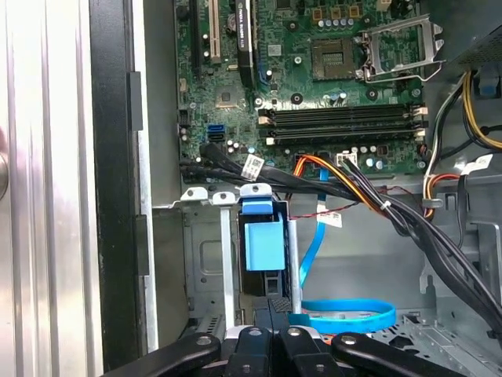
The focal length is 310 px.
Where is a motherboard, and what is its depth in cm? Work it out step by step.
Location: (337, 71)
Edges: (178, 88), (421, 88)
Apparent span = 421 - 178 = 243 px
Physical span: about 24.1 cm
Distance from the camera = focal length * physical span / apparent span = 310 * 24.1 / 243 = 30.7 cm
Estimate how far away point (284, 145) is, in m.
0.30
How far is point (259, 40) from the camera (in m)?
0.32
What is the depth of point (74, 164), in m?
0.34
